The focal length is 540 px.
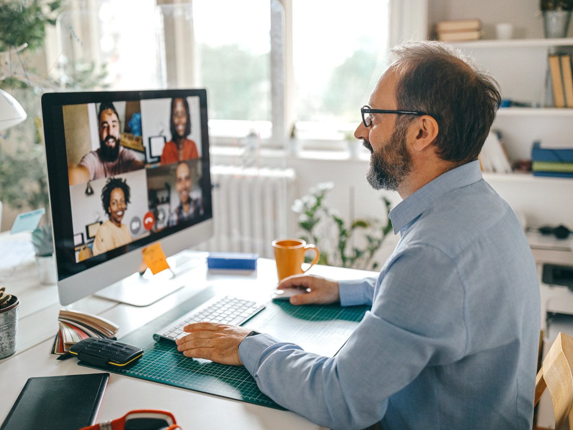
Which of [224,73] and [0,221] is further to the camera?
[224,73]

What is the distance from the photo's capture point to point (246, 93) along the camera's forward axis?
3.33 m

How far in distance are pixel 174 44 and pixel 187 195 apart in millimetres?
1982

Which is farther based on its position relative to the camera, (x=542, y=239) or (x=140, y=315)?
(x=542, y=239)

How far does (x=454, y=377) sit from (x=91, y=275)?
833 mm

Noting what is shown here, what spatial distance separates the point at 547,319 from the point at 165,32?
2.33m

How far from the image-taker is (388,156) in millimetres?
1128

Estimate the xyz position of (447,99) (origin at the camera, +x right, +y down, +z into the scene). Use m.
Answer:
(0.31, -0.22, 1.03)

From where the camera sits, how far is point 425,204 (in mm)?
1036

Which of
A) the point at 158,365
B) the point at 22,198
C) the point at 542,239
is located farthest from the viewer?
the point at 542,239

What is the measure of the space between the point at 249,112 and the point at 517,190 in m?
1.63

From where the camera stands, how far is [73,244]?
1.21 metres

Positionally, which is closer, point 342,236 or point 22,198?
point 22,198

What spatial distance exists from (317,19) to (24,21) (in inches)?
72.2

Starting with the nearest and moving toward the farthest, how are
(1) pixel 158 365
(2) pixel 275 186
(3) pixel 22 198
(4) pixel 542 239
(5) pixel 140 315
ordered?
(1) pixel 158 365 → (5) pixel 140 315 → (3) pixel 22 198 → (4) pixel 542 239 → (2) pixel 275 186

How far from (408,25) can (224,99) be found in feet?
3.98

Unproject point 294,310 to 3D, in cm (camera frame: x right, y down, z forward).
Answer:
(2, 24, 134)

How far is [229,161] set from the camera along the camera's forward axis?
3294mm

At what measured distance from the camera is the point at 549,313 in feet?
6.97

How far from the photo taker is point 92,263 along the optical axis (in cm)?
127

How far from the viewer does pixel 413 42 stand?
1.13 metres

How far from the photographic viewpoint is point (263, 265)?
1.72m

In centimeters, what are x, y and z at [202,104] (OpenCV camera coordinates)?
(-26, -34, 164)
